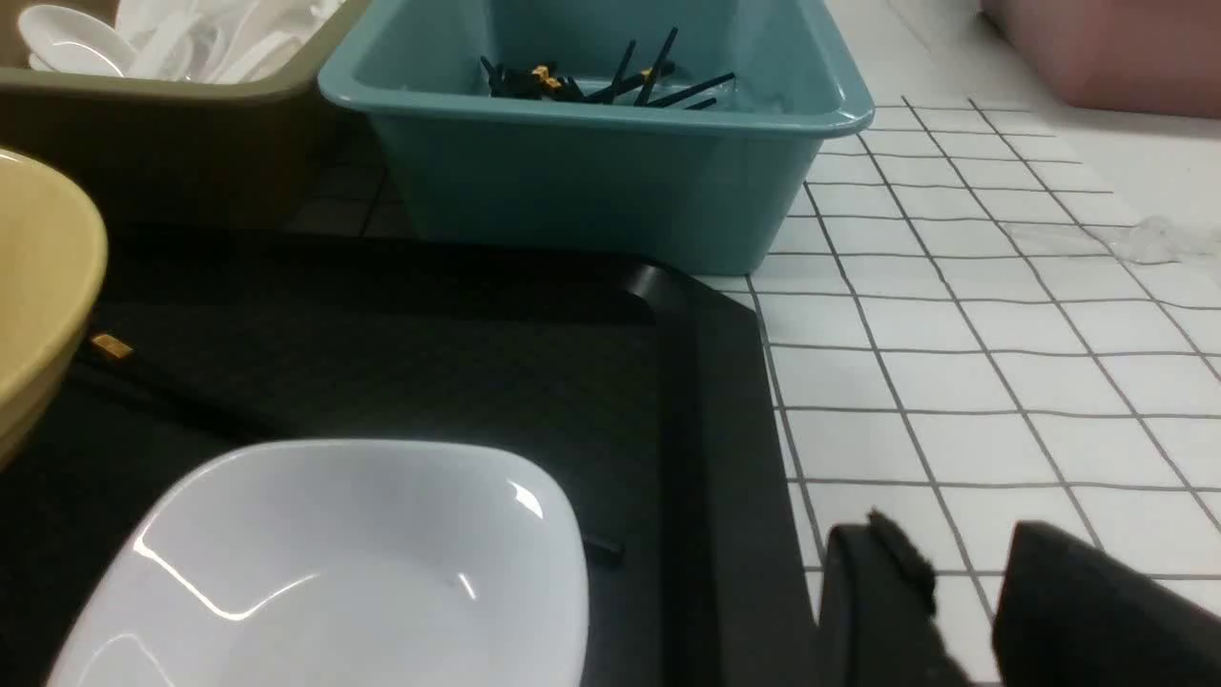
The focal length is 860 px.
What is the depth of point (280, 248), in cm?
41.3
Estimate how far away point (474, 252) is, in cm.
42.2
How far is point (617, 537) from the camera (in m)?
0.301
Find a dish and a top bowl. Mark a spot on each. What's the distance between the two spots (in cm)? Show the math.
Dish: at (358, 561), depth ≈ 27.7 cm
Top bowl: at (52, 232), depth ≈ 26.3 cm
Gap in the image plane ≈ 13.6 cm
Depth gap = 27.7 − 26.3 = 1.4 cm
Distance = √(gap in the image plane² + depth gap²) = √(13.6² + 1.4²) = 13.7 cm
